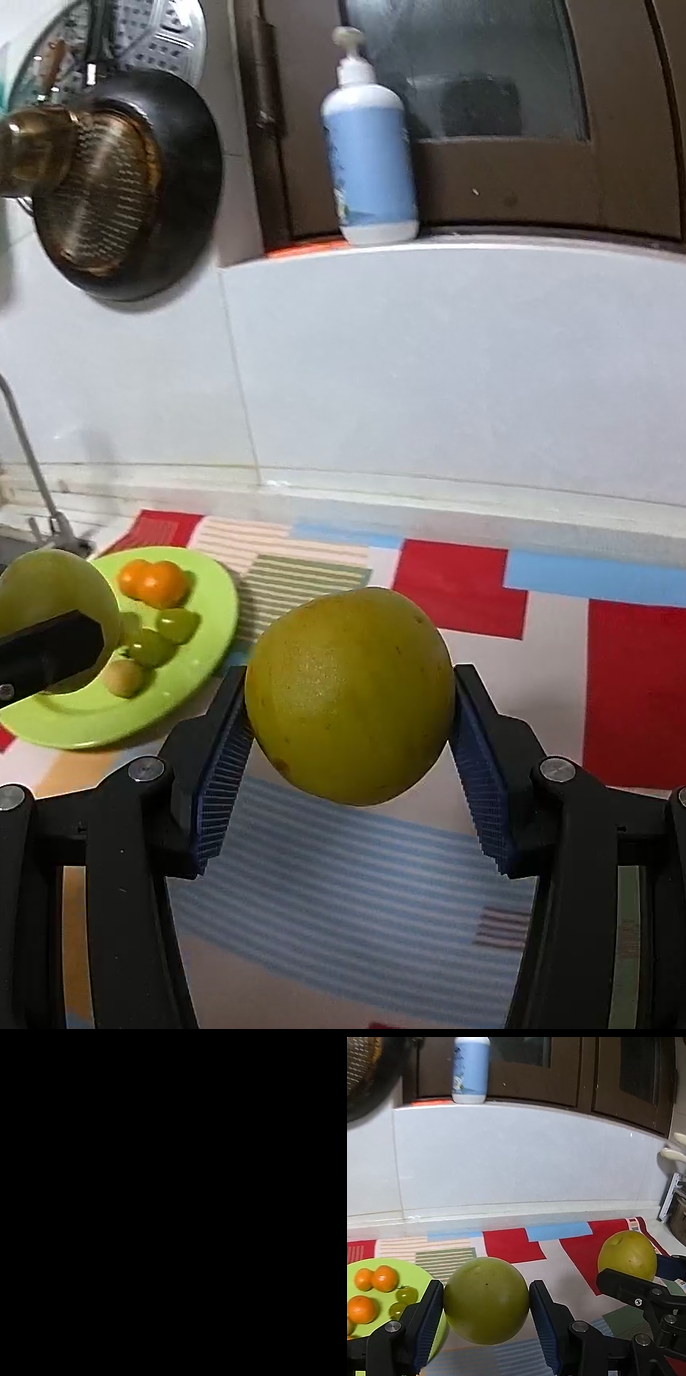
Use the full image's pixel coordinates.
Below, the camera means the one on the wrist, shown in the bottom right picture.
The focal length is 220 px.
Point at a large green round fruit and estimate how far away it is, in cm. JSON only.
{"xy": [486, 1301], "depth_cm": 9.9}
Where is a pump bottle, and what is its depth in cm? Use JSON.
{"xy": [471, 1068], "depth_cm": 28.2}
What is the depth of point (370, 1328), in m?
0.240
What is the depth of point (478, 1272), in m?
0.106
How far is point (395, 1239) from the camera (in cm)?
38.8
